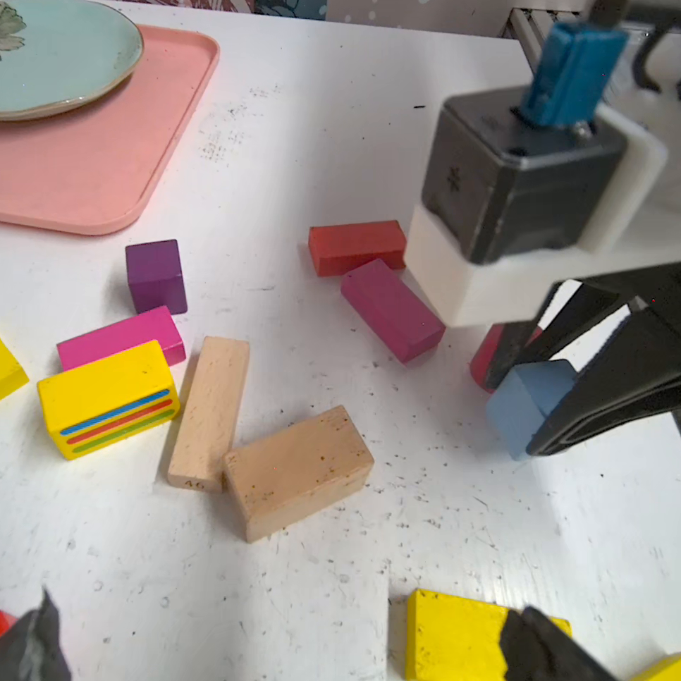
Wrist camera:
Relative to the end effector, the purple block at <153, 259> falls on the left.
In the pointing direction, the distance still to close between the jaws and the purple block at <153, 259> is 20 centimetres.
